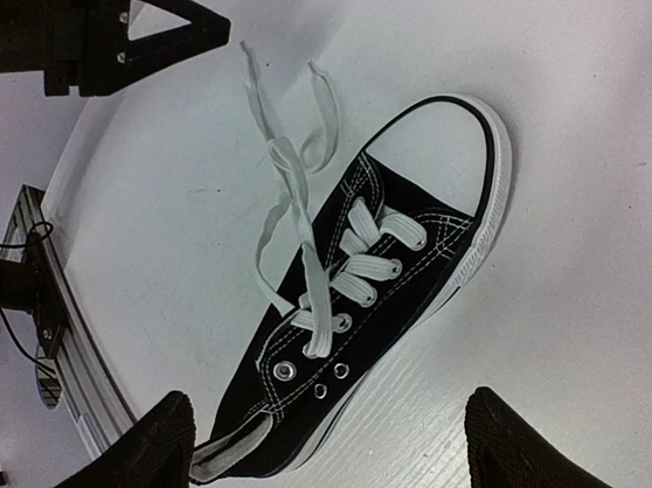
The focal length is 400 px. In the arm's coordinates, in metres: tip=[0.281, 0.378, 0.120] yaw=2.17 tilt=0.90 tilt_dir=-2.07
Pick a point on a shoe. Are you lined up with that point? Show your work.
Shoe: pixel (407, 225)
Going straight down, the gripper lands at: (448, 367)
Offset right in the picture ≈ -0.003 m
Offset up in the picture ≈ 0.065 m
Picture right, in the arm's axes = (cos(yaw), sin(yaw)) = (cos(2.17), sin(2.17)) = (-0.564, 0.826)
Picture up, in the arm's axes = (-sin(yaw), cos(yaw)) = (-0.826, -0.564)
Move = offset right × picture right + offset up × picture up = -0.003 × (-0.564, 0.826) + 0.065 × (-0.826, -0.564) = (-0.052, -0.039) m
New position = tip + move = (0.281, 0.378) + (-0.052, -0.039) = (0.229, 0.339) m
Distance to move = √((-0.052)² + (-0.039)²) = 0.065 m
Lined up (within 0.02 m)? 0.065 ≥ 0.02, so no
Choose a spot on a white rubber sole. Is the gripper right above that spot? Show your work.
White rubber sole: pixel (472, 260)
Going straight down, the gripper lands at: (448, 367)
Offset right in the picture ≈ 0.019 m
Offset up in the picture ≈ 0.051 m
Picture right, in the arm's axes = (cos(yaw), sin(yaw)) = (cos(2.17), sin(2.17)) = (-0.564, 0.826)
Picture up, in the arm's axes = (-sin(yaw), cos(yaw)) = (-0.826, -0.564)
Move = offset right × picture right + offset up × picture up = 0.019 × (-0.564, 0.826) + 0.051 × (-0.826, -0.564) = (-0.053, -0.013) m
New position = tip + move = (0.281, 0.378) + (-0.053, -0.013) = (0.228, 0.365) m
Distance to move = √((-0.053)² + (-0.013)²) = 0.055 m
Lined up (within 0.02 m)? 0.055 ≥ 0.02, so no
